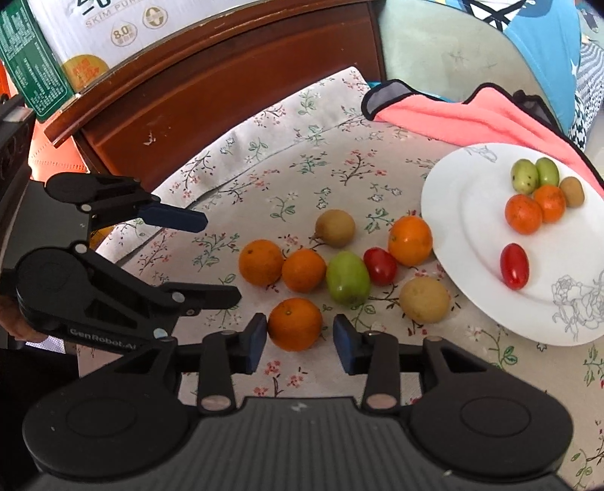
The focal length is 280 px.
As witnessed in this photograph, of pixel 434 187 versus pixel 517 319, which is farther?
pixel 434 187

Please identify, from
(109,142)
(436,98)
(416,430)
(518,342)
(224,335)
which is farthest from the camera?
(436,98)

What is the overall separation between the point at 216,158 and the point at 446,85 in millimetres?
343

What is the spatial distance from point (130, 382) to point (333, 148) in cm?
29.2

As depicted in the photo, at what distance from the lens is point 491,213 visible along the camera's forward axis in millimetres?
183

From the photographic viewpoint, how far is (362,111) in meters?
0.335

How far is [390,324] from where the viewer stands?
0.162 meters

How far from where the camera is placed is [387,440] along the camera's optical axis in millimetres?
41

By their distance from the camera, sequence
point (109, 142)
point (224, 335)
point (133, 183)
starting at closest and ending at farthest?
point (224, 335), point (133, 183), point (109, 142)

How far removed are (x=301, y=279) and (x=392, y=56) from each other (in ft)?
1.387

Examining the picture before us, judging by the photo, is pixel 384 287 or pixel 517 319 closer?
pixel 517 319

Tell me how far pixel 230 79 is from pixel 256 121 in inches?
2.51

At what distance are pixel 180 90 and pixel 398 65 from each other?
34.4cm

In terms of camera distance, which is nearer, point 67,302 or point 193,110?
point 67,302

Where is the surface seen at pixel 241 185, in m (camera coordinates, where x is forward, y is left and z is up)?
(0.294, 0.061, 0.074)

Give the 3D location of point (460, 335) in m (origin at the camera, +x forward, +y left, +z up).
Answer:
(0.142, -0.097, -0.048)

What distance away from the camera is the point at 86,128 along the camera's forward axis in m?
0.221

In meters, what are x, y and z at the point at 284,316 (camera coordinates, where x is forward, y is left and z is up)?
(0.157, 0.007, -0.035)

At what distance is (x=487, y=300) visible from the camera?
0.139 m

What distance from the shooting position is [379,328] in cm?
16.3

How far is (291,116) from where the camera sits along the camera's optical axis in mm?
319

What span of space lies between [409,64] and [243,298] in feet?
1.399

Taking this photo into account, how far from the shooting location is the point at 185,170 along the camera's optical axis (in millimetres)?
293
